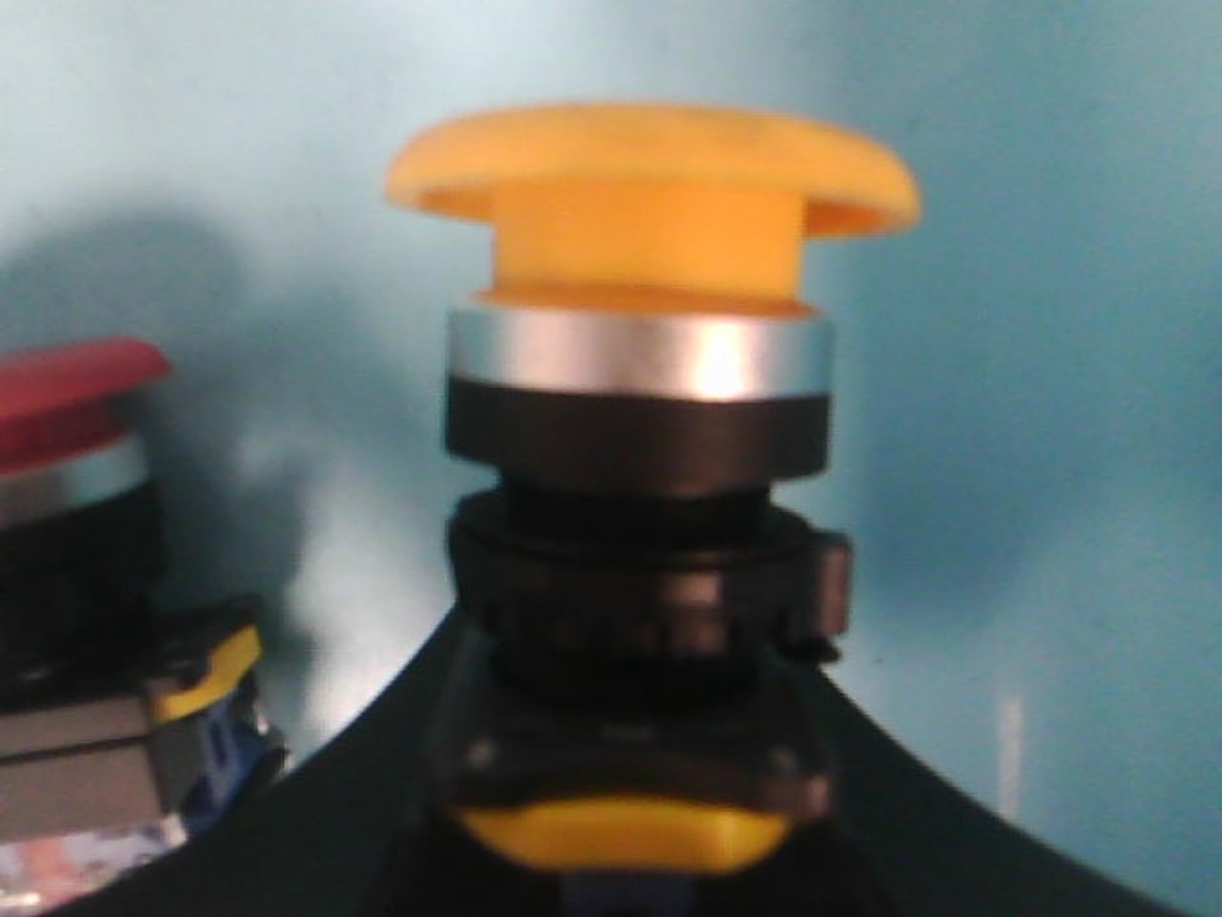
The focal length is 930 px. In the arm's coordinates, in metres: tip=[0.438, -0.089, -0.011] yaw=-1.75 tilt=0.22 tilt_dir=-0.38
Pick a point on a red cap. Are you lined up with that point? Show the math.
Red cap: pixel (58, 390)
Going straight down, the gripper lands at: (623, 692)
Gap right in the picture ≈ -0.071 m
Gap up in the picture ≈ 0.039 m
Picture right, in the arm's axes = (cos(yaw), sin(yaw)) = (cos(-1.75), sin(-1.75)) = (-0.178, -0.984)
Picture up, in the arm's axes = (-sin(yaw), cos(yaw)) = (0.984, -0.178)
Move = gap right * picture right + gap up * picture up = -0.071 * (-0.178, -0.984) + 0.039 * (0.984, -0.178) = (0.051, 0.063) m
Goal = tip + move = (0.438, -0.089) + (0.051, 0.063) = (0.489, -0.026) m
Distance to move = sqrt(0.051^2 + 0.063^2) = 0.081 m
Lined up (within 0.02 m)? 0.081 >= 0.02, so no
